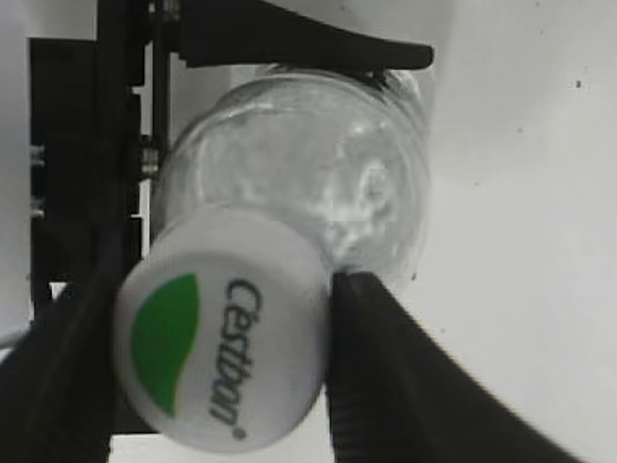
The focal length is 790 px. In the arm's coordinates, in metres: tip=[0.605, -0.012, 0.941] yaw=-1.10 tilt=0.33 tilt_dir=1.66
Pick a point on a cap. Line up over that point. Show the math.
Cap: at (221, 350)
Going straight down, the gripper lands at: (225, 332)
Error right in the picture ≈ 0.002 m
Error up in the picture ≈ 0.004 m
Picture right, in the arm's axes = (cos(yaw), sin(yaw)) = (cos(-1.10), sin(-1.10)) = (0.454, -0.891)
Picture up, in the arm's axes = (-sin(yaw), cos(yaw)) = (0.891, 0.454)
Move = error right * picture right + error up * picture up = 0.002 * (0.454, -0.891) + 0.004 * (0.891, 0.454) = (0.004, 0.000) m
New position = tip + move = (0.605, -0.012) + (0.004, 0.000) = (0.609, -0.012) m
Length of the move = sqrt(0.004^2 + 0.000^2) = 0.004 m
Already lined up (within 0.02 m)? 0.004 < 0.02, so yes
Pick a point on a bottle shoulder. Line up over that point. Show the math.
Bottle shoulder: at (310, 153)
Going straight down, the gripper lands at: (225, 332)
Error right in the picture ≈ 0.001 m
Error up in the picture ≈ 0.013 m
Picture right, in the arm's axes = (cos(yaw), sin(yaw)) = (cos(-1.10), sin(-1.10)) = (0.454, -0.891)
Picture up, in the arm's axes = (-sin(yaw), cos(yaw)) = (0.891, 0.454)
Move = error right * picture right + error up * picture up = 0.001 * (0.454, -0.891) + 0.013 * (0.891, 0.454) = (0.012, 0.005) m
New position = tip + move = (0.605, -0.012) + (0.012, 0.005) = (0.617, -0.007) m
Length of the move = sqrt(0.012^2 + 0.005^2) = 0.013 m
Already lined up (within 0.02 m)? 0.013 < 0.02, so yes
